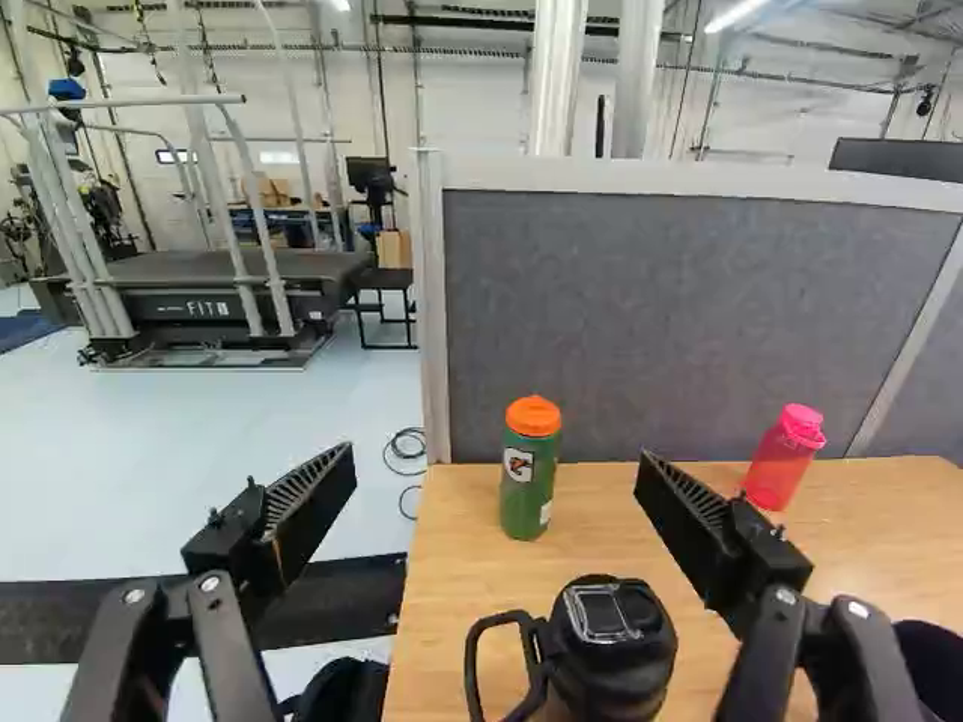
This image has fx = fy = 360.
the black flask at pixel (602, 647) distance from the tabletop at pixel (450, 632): 29.1 cm
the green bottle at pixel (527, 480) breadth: 6.7 cm
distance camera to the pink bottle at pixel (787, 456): 52.7 cm
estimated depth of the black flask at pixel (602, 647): 17.7 cm
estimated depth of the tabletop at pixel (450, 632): 40.1 cm
